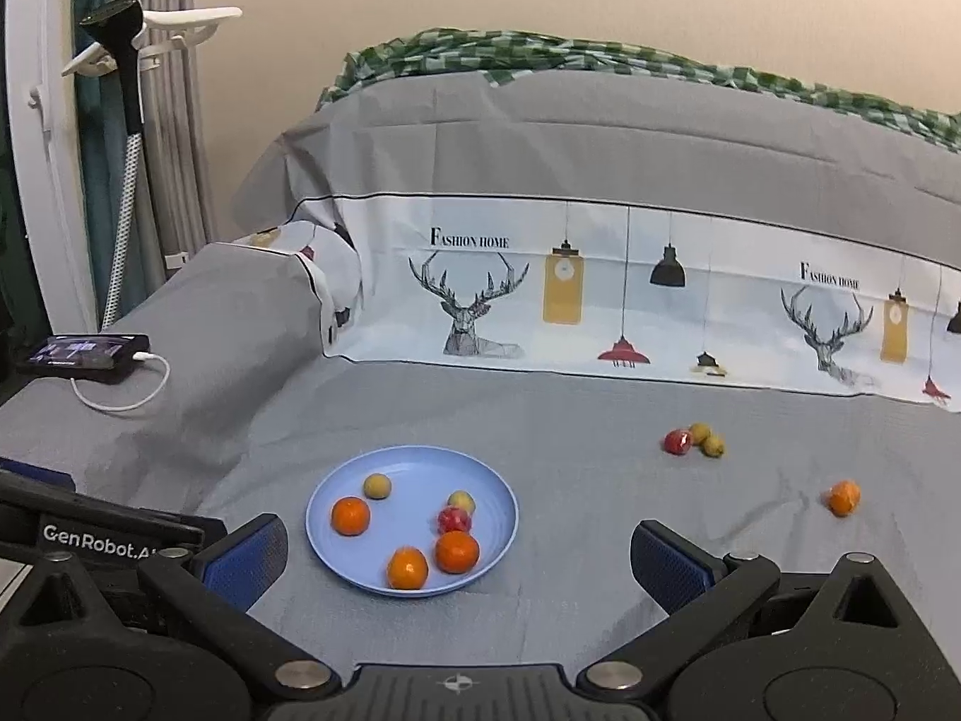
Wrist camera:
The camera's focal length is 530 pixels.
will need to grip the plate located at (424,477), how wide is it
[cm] 19.8 cm.
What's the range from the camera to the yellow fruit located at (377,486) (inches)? 20.5 in.
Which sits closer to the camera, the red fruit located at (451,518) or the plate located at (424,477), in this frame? The red fruit.
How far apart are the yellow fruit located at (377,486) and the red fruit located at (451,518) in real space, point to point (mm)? 90 mm.
